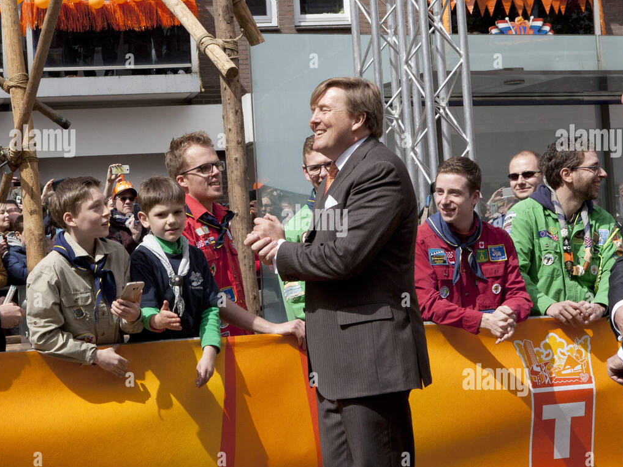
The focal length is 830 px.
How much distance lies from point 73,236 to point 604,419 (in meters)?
2.99

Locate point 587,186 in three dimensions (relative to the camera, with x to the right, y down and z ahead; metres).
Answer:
(1.64, -0.28, 4.95)

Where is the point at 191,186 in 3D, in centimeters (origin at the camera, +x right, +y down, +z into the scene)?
(-68, -26, 473)

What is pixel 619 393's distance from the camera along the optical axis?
15.2 ft

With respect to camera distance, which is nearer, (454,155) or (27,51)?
(454,155)

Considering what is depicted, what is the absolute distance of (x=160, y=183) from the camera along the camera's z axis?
4.10 meters

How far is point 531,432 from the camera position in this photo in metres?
4.44

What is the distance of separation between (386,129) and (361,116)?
20.6 feet

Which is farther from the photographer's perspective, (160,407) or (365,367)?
(160,407)

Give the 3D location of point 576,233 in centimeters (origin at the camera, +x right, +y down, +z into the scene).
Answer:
(157, 0, 495)

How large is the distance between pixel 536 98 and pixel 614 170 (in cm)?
177

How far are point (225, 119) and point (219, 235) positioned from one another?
0.73 meters

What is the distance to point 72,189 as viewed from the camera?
3.99 m

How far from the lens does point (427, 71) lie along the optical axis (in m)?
8.51

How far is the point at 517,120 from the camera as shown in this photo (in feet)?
42.4

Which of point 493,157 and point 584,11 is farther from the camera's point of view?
point 584,11

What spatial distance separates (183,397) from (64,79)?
12201 millimetres

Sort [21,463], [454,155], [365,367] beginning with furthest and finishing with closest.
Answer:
1. [454,155]
2. [21,463]
3. [365,367]

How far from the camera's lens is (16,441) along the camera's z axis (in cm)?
378

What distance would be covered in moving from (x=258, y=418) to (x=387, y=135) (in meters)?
7.09

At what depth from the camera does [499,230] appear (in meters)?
4.60

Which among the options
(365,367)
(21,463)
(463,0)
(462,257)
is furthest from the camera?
(463,0)

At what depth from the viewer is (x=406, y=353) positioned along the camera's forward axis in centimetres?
311
